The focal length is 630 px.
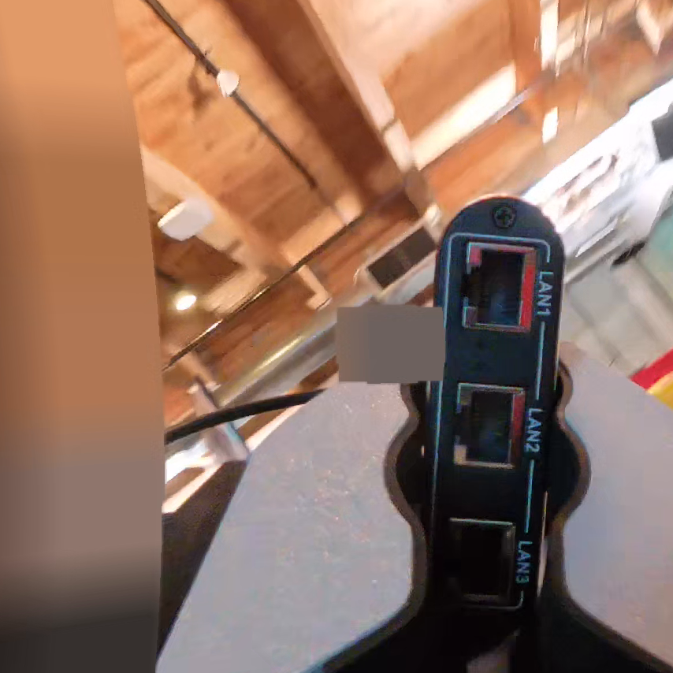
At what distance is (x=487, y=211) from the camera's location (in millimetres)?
102

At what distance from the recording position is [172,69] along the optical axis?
3571 mm

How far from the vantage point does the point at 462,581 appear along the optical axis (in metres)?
0.105

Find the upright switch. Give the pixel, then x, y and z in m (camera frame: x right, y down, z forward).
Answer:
[497,373], at (0.028, 0.006, 0.102)

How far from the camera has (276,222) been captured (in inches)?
201.51
